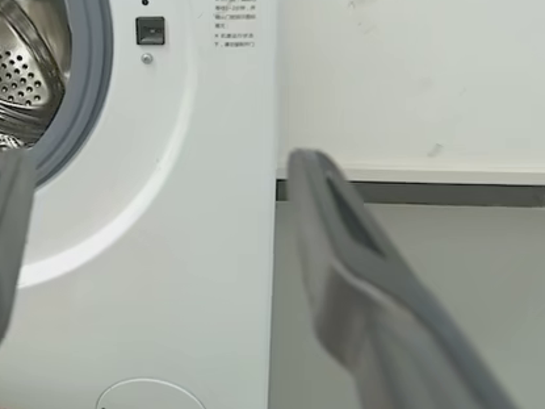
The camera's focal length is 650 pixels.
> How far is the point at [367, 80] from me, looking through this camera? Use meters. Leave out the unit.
1.125
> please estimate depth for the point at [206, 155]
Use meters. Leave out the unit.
0.510
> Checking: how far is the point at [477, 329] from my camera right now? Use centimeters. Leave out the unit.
95.7
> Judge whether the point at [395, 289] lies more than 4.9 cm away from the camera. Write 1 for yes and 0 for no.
1
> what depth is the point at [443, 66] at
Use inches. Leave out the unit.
43.9
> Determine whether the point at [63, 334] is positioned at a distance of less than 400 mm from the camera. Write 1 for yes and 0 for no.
0
